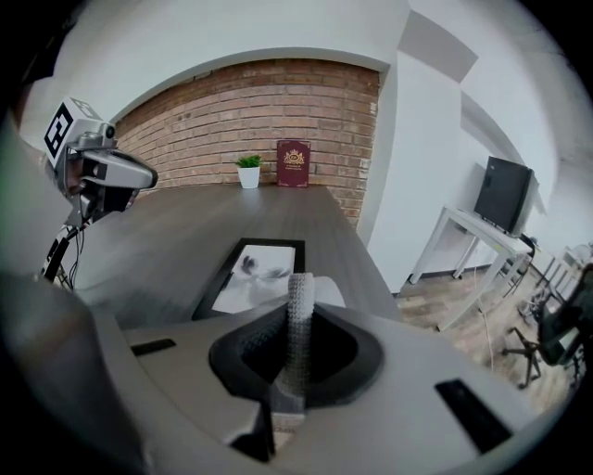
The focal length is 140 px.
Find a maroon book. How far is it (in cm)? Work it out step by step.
Location: (293, 154)
Endpoints: (277, 163), (309, 163)
Size in pixels = 309 − 277 = 32 px
True size ≈ 15.1 cm
Distance from the camera = focal length × true size / size in pixels = 140 × 15.1 / 32 = 66.1 cm
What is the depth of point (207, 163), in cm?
70.5
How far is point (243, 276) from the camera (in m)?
0.17
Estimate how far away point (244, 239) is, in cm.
23.4
